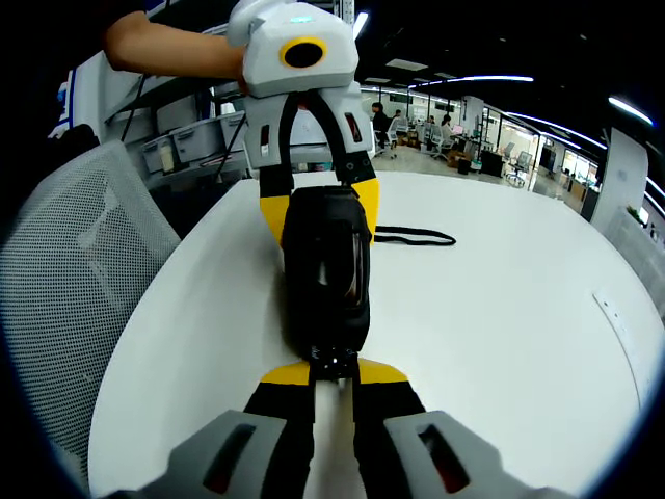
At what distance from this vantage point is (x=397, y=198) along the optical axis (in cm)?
33.9

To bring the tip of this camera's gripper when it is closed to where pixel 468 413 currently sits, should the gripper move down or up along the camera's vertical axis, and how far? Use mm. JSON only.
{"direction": "down", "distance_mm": 32}

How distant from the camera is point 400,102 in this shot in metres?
4.77

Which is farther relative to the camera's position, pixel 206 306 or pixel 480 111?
pixel 480 111

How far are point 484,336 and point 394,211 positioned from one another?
0.690ft

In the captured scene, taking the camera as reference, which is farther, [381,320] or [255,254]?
[255,254]

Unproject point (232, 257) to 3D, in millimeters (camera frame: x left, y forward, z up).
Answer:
(110, 216, -2)

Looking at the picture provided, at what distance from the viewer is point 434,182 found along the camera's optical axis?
1.395 ft

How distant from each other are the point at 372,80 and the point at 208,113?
4.74 m

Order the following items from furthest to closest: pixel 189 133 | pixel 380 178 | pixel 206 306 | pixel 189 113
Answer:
pixel 189 113 > pixel 189 133 > pixel 380 178 > pixel 206 306

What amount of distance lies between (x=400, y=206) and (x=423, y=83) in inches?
254.07

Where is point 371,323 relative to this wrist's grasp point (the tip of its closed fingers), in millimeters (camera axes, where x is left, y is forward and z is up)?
(-21, 25, 13)

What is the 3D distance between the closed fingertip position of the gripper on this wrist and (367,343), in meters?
0.02

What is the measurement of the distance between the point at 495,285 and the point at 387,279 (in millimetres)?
113

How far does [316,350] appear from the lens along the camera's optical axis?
0.338ft

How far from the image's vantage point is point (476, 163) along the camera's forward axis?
11.592ft

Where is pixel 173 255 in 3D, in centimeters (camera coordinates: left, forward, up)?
(20.3, 22.0, 0.1)

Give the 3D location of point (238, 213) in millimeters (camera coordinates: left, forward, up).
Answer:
(146, 303, 63)

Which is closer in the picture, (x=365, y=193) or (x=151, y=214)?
(x=365, y=193)

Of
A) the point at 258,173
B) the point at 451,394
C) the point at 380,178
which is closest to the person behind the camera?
the point at 451,394

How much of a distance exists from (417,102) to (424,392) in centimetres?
662.1

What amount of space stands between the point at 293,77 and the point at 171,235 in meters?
0.26

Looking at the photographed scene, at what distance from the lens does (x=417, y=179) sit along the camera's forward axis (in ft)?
1.43

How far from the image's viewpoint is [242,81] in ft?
0.36

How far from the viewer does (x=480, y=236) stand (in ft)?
0.81

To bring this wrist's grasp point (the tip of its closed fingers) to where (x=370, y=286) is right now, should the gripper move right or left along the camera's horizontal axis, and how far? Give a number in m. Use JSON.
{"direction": "right", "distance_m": 0.025}

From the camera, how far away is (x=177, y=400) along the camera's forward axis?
0.298 ft
